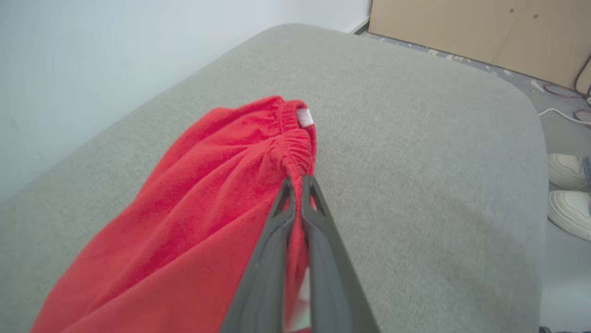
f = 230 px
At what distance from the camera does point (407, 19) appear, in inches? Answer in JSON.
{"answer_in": 48.7}
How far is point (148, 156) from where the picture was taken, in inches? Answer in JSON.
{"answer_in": 9.4}
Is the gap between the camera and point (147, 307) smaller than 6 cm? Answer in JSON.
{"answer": false}
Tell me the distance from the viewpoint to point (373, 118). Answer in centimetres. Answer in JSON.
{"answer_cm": 27.0}
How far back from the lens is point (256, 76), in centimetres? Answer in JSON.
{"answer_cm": 33.7}
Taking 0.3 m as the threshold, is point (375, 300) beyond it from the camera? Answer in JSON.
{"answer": false}
